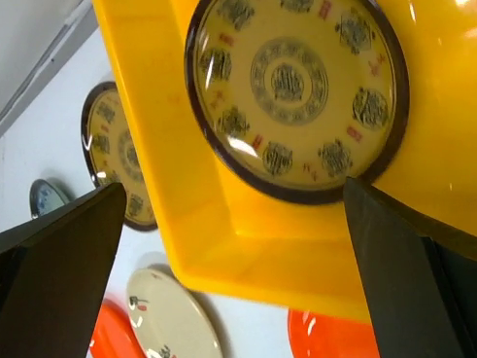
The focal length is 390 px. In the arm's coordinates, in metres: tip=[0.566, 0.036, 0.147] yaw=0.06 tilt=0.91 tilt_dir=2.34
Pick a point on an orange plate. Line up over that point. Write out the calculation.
Orange plate: at (324, 340)
Going straight down, the gripper lands at: (351, 140)
Offset right in the image ≈ -0.017 m
Offset up in the image ≈ -0.155 m
Image right, in the arm's axes = (cos(yaw), sin(yaw)) = (cos(0.06), sin(0.06)) = (0.998, 0.060)
Image up, in the arm's axes = (-sin(yaw), cos(yaw)) = (-0.060, 0.998)
Move = offset right × image right + offset up × image up = -0.017 × (0.998, 0.060) + (-0.155) × (-0.060, 0.998) = (-0.008, -0.156) m
New position = tip + move = (0.566, 0.036) + (-0.008, -0.156) = (0.558, -0.120) m
Distance to move = √((-0.008)² + (-0.156)²) = 0.156 m
Lined up already (within 0.02 m)? 0.156 ≥ 0.02, so no
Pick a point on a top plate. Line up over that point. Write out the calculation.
Top plate: at (111, 156)
Going straight down, the gripper lands at: (351, 140)
Offset right in the image ≈ -0.277 m
Offset up in the image ≈ -0.056 m
Image right, in the arm's axes = (cos(yaw), sin(yaw)) = (cos(0.06), sin(0.06)) = (0.998, 0.060)
Image up, in the arm's axes = (-sin(yaw), cos(yaw)) = (-0.060, 0.998)
Move = offset right × image right + offset up × image up = -0.277 × (0.998, 0.060) + (-0.056) × (-0.060, 0.998) = (-0.273, -0.073) m
New position = tip + move = (0.566, 0.036) + (-0.273, -0.073) = (0.293, -0.037) m
Distance to move = √((-0.273)² + (-0.073)²) = 0.283 m
Lined up already (within 0.02 m)? 0.283 ≥ 0.02, so no
